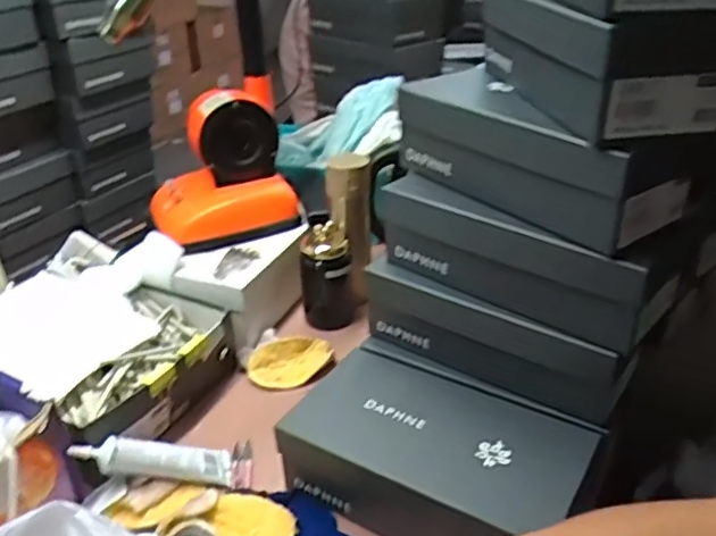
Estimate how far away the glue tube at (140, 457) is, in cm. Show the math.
Edges: (66, 451), (231, 467)
Actual span: about 18.2 cm
Span in pixels = sqrt((231 - 66)^2 + (467 - 451)^2) = 166 px
Focal length: about 660 px
Distance from the camera = focal length * actual span / span in pixels = 660 * 18.2 / 166 = 72.4 cm
